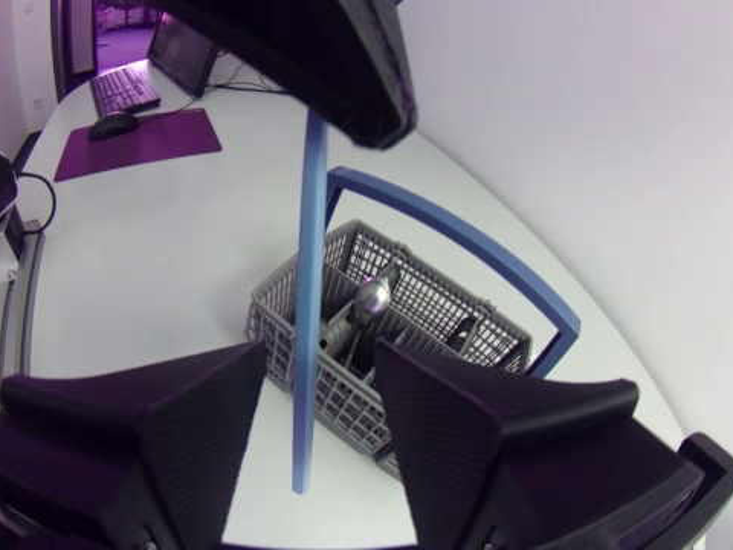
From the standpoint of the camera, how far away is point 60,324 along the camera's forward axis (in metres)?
0.285

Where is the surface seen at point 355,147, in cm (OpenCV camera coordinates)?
(-2.2, -28.5, 74.3)

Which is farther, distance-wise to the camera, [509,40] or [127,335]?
[509,40]

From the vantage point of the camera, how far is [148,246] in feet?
1.319

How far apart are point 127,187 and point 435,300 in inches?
20.22

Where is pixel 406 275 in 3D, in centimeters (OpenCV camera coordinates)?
(4.2, 0.1, 36.2)

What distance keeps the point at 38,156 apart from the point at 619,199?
3.875 feet

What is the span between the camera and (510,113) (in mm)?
661

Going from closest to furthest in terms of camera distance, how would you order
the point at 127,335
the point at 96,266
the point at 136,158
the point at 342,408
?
the point at 342,408, the point at 127,335, the point at 96,266, the point at 136,158

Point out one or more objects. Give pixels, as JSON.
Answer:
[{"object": "thin blue utensil", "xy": [306, 307]}]

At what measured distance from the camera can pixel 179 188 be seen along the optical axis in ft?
1.641

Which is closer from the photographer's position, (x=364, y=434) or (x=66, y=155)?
(x=364, y=434)

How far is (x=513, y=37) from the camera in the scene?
0.575 m

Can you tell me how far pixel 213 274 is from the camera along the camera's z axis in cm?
40.5

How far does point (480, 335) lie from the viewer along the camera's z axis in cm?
33.1

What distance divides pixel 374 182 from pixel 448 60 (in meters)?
0.735

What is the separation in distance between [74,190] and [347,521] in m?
0.638

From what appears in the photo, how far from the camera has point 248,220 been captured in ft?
1.604
